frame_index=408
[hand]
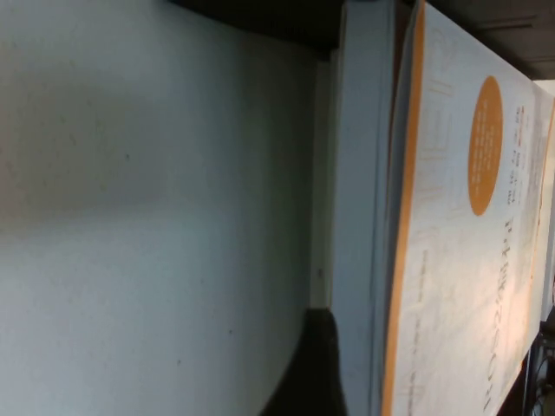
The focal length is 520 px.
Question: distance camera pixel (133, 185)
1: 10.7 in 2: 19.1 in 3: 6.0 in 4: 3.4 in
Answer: 3: 6.0 in

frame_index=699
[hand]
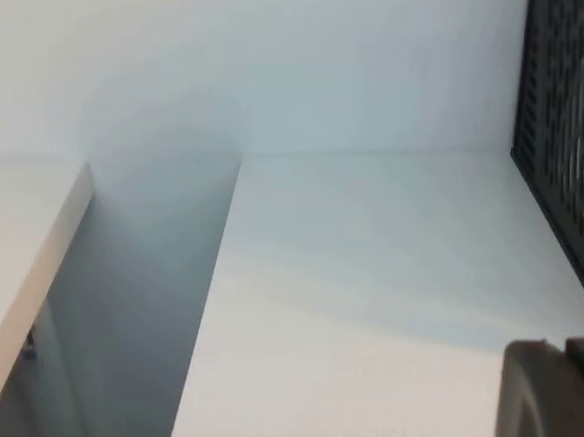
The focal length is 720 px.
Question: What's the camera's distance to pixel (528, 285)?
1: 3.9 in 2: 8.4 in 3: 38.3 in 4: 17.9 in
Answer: 4: 17.9 in

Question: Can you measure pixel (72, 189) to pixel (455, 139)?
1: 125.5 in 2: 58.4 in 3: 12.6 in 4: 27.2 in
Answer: 3: 12.6 in

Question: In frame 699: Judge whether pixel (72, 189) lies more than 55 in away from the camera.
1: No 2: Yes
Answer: 1: No

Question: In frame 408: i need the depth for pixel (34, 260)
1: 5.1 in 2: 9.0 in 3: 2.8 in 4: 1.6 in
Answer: 1: 5.1 in

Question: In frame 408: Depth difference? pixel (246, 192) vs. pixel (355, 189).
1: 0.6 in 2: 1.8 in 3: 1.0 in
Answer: 2: 1.8 in

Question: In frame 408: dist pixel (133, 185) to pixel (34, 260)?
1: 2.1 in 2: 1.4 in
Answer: 2: 1.4 in

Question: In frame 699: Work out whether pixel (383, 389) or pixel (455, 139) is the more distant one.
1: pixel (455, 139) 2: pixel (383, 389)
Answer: 1: pixel (455, 139)

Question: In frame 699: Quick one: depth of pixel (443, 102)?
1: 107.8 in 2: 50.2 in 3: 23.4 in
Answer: 3: 23.4 in

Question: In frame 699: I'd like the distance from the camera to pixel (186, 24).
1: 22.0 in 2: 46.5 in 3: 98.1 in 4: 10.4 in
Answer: 1: 22.0 in

